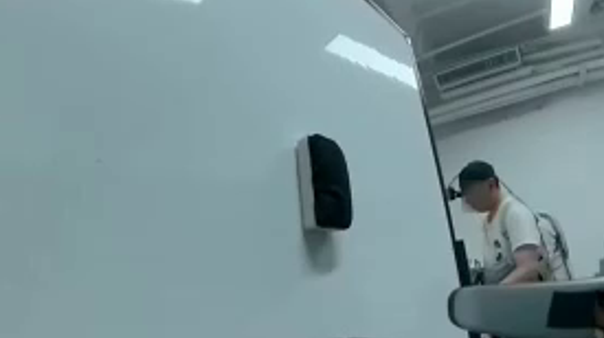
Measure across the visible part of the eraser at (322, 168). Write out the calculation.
Physical span ≈ 11.7 cm
Opposite edges: (319, 134), (329, 232)
Span in pixels = √((329 − 319)² + (232 − 134)²) = 99 px
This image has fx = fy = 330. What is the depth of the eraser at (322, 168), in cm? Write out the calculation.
Depth = focal length × physical span / span in pixels = 330 × 11.7 / 99 = 39.0 cm
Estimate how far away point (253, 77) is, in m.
0.369
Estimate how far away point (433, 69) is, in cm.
386.1
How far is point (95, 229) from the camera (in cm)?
20.0
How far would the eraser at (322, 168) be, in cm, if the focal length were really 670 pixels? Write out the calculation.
Depth = focal length × physical span / span in pixels = 670 × 11.7 / 99 = 79.2 cm
